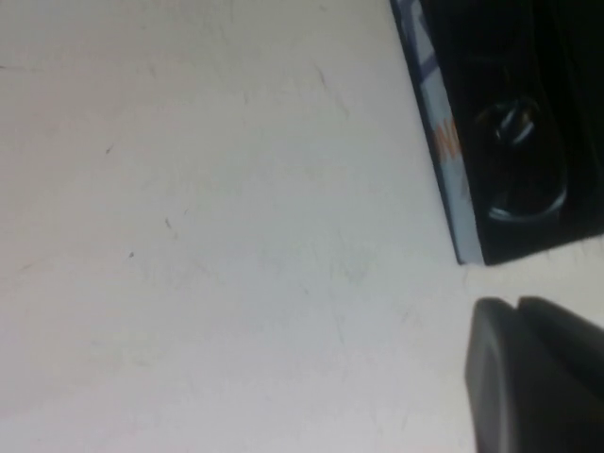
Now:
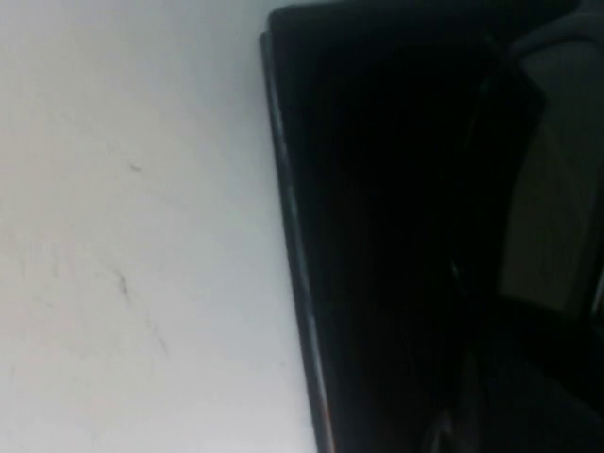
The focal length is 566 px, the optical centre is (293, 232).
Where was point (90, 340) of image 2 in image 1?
[302, 114]
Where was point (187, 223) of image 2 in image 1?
[355, 43]
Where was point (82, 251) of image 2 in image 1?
[297, 61]
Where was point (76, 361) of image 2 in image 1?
[295, 128]
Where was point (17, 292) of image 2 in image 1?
[262, 86]
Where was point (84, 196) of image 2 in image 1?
[298, 29]
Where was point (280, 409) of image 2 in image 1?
[411, 156]
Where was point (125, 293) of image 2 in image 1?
[321, 86]
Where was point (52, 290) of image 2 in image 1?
[281, 85]
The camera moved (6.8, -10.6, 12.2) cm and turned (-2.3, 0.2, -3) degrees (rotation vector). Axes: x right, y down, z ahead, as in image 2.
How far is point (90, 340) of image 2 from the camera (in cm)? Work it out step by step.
In image 1: (302, 114)
Lens distortion: small
Corrected for the turn = (302, 114) rotated by (2.3, -0.2, 3) degrees = (307, 91)
Parallax in y = 91 - 340 = -249 px
Pixels from centre = 91 - 232 = -141 px
Depth = (focal length · move down - pixels from centre · move ahead) / parallax = (566 · (-10.6) - (-141) · 12.2) / (-249) = (-5999.6 - (-1720.2)) / (-249) = -4279.4 / (-249) = 17.2 cm
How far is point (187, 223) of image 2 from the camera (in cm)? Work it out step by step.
In image 1: (355, 43)
Lens distortion: small
Corrected for the turn = (355, 43) rotated by (2.3, -0.2, 3) degrees = (364, 21)
Parallax in y = 21 - 223 = -202 px
Pixels from centre = 21 - 232 = -211 px
Depth = (focal length · move down - pixels from centre · move ahead) / parallax = (566 · (-10.6) - (-211) · 12.2) / (-202) = (-5999.6 - (-2574.2)) / (-202) = -3425.4 / (-202) = 17.0 cm
